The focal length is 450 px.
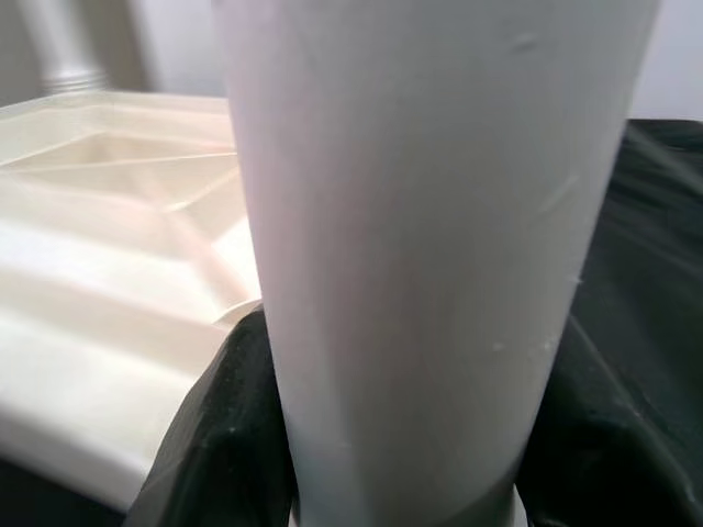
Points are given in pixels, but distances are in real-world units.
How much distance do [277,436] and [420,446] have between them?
0.020 m

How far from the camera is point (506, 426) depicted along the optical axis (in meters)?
0.055

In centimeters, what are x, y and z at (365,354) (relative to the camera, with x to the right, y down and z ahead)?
(0.2, 1.1, 5.1)

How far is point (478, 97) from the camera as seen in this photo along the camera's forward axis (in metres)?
0.043

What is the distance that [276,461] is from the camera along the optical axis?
6.1cm

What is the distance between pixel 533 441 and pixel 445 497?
14 millimetres

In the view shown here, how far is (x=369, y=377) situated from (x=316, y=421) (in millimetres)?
10

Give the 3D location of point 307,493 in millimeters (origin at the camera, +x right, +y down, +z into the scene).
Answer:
(-6, 34, 65)

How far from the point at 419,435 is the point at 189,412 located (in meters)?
0.030

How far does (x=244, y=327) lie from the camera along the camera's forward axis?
0.071 meters

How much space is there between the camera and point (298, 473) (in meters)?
0.065

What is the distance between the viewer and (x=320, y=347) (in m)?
0.052

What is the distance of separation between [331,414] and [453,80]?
4.0 cm

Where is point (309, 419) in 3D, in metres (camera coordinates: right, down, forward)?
(-0.005, 0.021, 0.057)

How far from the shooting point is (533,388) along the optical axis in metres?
0.055

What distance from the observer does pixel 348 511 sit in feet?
0.199

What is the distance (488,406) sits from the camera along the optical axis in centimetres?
5.2
